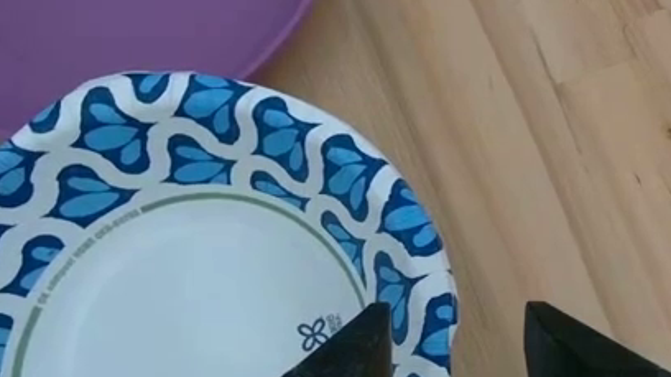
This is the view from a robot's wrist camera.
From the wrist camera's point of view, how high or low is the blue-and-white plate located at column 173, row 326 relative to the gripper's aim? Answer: down by 4.4 centimeters
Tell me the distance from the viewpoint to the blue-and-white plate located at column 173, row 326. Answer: 19.1 centimeters
